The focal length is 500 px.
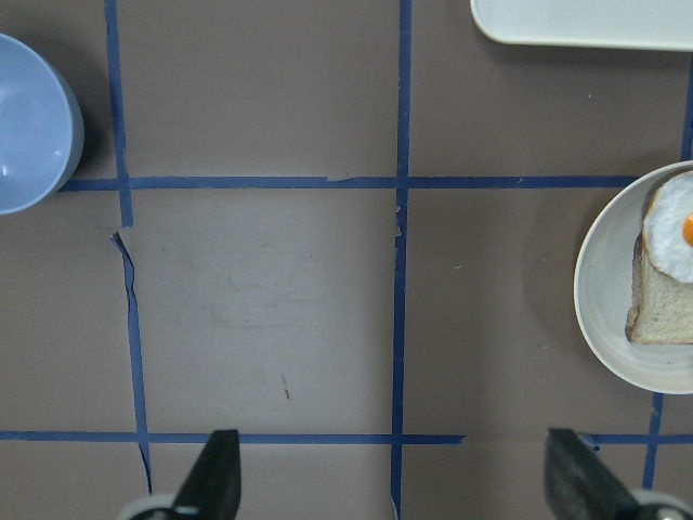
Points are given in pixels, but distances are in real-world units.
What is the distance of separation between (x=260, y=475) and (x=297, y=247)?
224mm

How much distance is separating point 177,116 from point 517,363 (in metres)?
0.371

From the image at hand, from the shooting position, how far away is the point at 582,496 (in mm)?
122

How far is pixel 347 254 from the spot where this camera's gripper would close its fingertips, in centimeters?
29.2

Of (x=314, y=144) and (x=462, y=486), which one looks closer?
(x=314, y=144)

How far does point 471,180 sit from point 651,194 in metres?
0.148

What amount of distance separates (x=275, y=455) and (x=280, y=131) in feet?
0.984

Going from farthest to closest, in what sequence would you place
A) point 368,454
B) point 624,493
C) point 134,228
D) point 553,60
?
point 368,454, point 134,228, point 553,60, point 624,493

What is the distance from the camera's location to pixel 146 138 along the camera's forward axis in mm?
429

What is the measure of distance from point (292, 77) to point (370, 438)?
1.090 ft

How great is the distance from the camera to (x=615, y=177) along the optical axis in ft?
1.411

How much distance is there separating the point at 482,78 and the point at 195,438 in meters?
0.414

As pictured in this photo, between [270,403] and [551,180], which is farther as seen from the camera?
[270,403]

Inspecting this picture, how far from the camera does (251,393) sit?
46.8 cm

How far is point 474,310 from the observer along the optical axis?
452 millimetres

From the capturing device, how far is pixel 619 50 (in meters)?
0.412

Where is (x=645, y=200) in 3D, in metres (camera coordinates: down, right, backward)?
(-0.051, 0.248, -0.420)

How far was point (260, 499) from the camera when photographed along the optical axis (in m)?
0.487

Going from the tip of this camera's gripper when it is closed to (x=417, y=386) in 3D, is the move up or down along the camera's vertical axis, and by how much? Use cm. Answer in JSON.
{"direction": "down", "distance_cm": 5.7}

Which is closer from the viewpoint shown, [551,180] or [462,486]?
[551,180]

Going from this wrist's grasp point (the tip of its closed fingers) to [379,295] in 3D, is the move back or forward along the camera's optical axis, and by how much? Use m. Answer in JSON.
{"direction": "forward", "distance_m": 0.290}

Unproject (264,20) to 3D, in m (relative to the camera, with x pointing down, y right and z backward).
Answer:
(-0.198, -0.069, -0.411)

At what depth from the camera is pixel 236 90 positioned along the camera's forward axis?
0.421m

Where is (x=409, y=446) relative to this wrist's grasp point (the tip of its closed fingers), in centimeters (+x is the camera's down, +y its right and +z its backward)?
(11.8, 4.5, -31.5)

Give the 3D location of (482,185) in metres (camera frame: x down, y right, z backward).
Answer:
(-0.066, 0.115, -0.433)

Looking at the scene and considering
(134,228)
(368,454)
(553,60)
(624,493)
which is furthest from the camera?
(368,454)

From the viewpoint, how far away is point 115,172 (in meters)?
0.434
